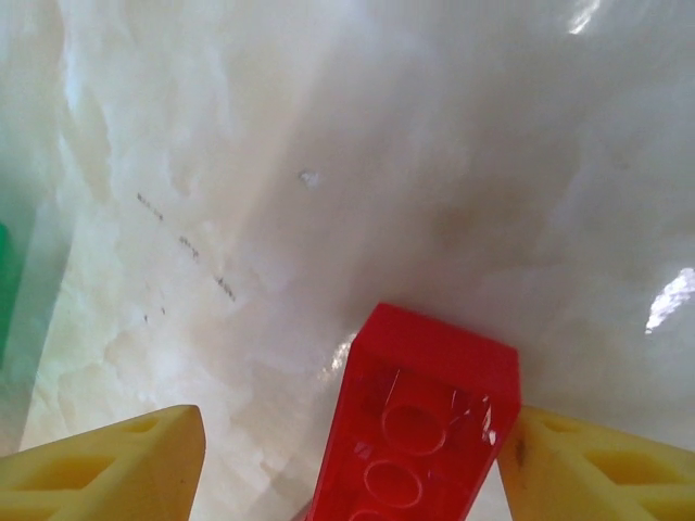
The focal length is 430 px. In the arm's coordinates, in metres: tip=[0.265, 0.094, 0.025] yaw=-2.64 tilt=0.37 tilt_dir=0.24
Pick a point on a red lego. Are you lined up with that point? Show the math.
Red lego: at (430, 398)
Spot straight below the gripper: (350, 426)
Error right in the image ≈ 0.017 m
Error up in the image ≈ 0.014 m
Image right, in the arm's axes = (cos(yaw), sin(yaw)) = (cos(-2.64), sin(-2.64)) = (-0.877, -0.481)
Image up, in the arm's axes = (-sin(yaw), cos(yaw)) = (0.481, -0.877)
Move = error right × image right + error up × image up = 0.017 × (-0.877, -0.481) + 0.014 × (0.481, -0.877) = (-0.008, -0.020) m
Goal = tip + move = (0.265, 0.094) + (-0.008, -0.020) = (0.257, 0.074) m
Length of the move = √((-0.008)² + (-0.020)²) = 0.022 m
Lined up (within 0.02 m)? 0.022 ≥ 0.02, so no
